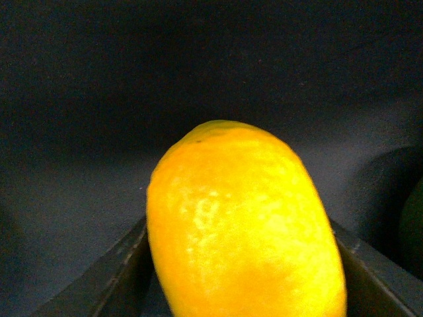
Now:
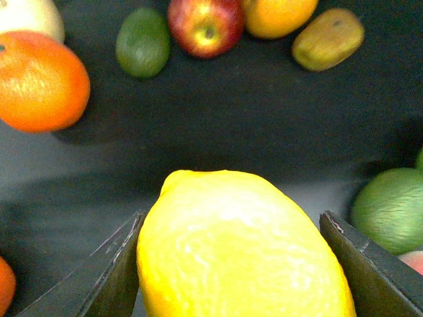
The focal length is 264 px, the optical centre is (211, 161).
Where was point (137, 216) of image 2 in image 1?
on the gripper
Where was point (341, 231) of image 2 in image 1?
on the gripper
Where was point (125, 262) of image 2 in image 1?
on the gripper
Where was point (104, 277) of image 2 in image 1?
on the gripper
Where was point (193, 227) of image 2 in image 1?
moved
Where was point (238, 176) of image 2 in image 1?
moved
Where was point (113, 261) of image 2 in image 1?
on the gripper
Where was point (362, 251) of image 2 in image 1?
on the gripper
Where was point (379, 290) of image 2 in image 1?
on the gripper
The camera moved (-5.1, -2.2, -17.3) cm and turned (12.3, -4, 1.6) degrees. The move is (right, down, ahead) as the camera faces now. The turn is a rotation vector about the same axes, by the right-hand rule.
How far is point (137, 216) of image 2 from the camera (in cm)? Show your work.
Same point in image 1: it moves with the camera, so can't triangulate
Estimated depth ≈ 8.9 cm
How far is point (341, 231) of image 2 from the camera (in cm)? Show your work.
Same point in image 1: it moves with the camera, so can't triangulate
Estimated depth ≈ 8.3 cm
